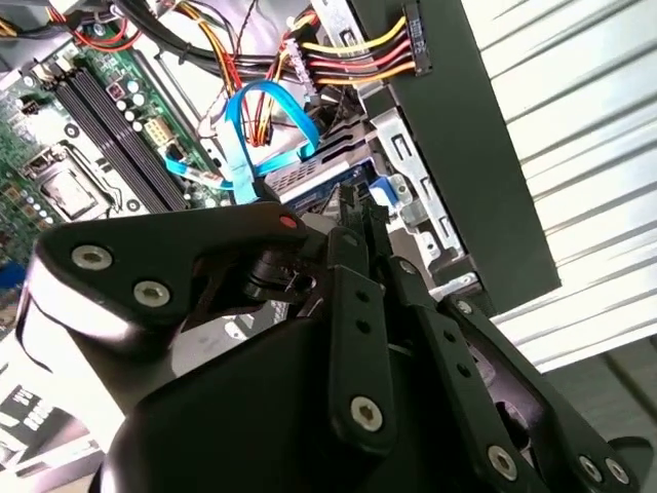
From the lens, the disk near <323, 177> is about 21 centimetres away.
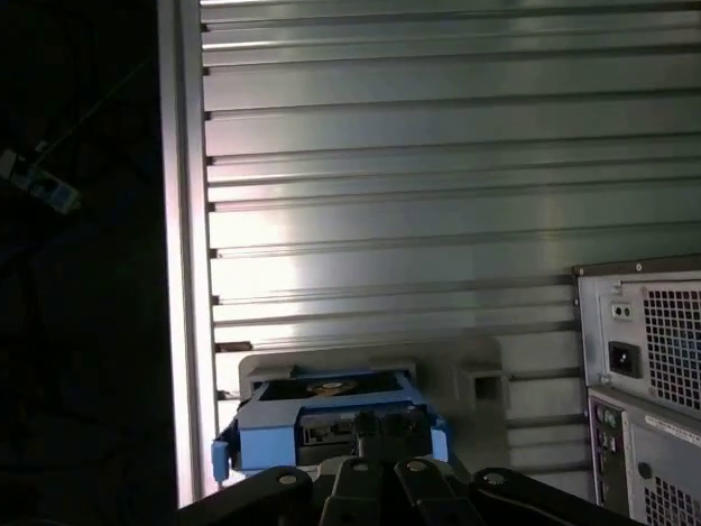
From the lens, the pale grey holder near <473, 368> is about 35 centimetres away.
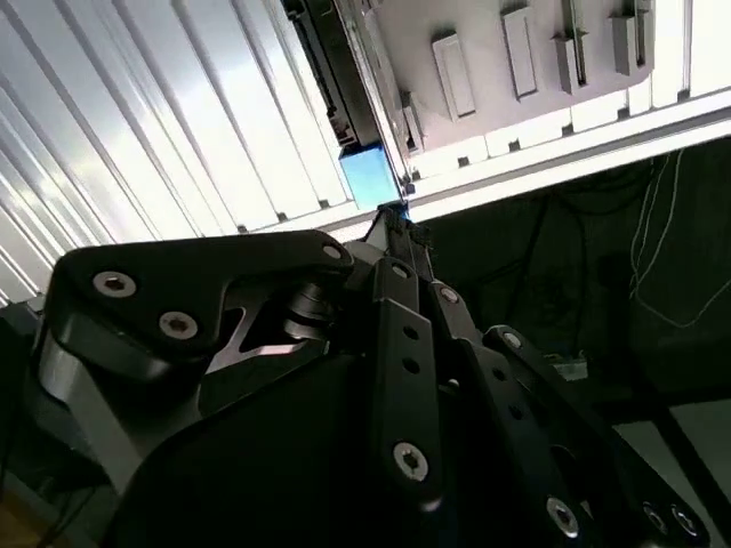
From the lens, the disk near <368, 174> is about 20 centimetres away.
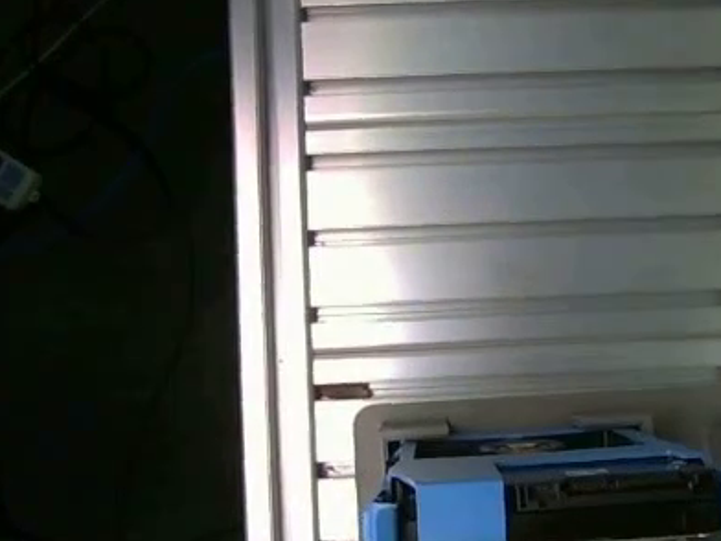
From the lens, the point at <460, 374> is about 37 centimetres away.
